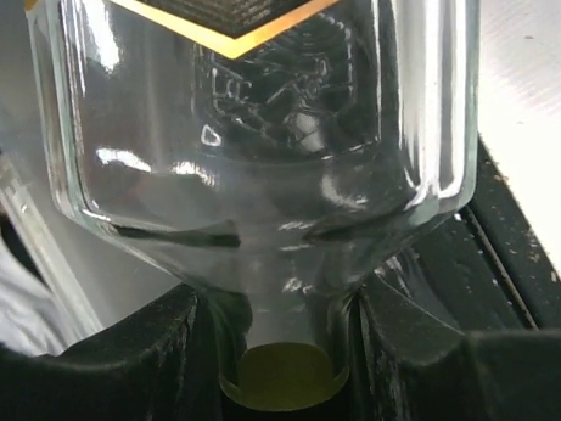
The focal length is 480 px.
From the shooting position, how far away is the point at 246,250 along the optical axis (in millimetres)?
91

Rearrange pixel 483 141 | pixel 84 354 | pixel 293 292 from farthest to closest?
1. pixel 483 141
2. pixel 293 292
3. pixel 84 354

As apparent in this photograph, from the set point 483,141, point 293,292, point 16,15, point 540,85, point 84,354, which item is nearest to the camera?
point 84,354

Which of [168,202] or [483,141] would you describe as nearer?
[168,202]

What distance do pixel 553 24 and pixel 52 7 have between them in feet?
0.764

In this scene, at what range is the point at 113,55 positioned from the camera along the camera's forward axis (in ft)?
0.266

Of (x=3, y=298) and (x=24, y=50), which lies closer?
(x=24, y=50)

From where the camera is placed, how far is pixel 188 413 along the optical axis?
8.9 cm

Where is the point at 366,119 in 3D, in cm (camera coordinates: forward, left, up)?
(8.5, -1.6, 1.6)

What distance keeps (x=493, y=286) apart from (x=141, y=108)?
0.272 metres

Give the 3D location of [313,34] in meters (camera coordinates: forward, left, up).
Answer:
(0.077, -0.005, 0.029)

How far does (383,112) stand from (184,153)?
0.037 m

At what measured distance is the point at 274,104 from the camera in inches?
3.21

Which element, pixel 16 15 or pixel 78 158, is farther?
pixel 16 15

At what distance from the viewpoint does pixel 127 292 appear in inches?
22.19

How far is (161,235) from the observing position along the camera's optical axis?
9.0cm

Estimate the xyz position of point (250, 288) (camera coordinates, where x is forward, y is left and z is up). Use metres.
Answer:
(0.096, 0.006, -0.015)

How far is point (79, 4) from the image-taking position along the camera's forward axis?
78 millimetres

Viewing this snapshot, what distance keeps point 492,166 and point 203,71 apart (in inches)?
9.15

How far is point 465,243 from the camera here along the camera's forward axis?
296mm

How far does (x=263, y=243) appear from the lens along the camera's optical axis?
8.9cm

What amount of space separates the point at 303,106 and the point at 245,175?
1.6cm

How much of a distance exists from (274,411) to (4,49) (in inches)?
23.27
